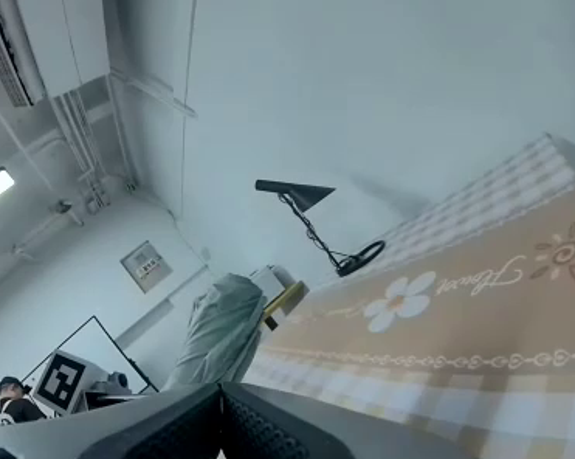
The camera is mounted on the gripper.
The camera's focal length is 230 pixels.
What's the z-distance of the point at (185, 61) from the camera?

Estimated at 4.0 feet.

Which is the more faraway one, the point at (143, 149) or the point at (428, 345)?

Farther: the point at (143, 149)

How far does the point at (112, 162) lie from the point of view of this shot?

It's roughly 7.9 feet from the lens.

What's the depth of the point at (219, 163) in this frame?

I'd say 5.4 feet.

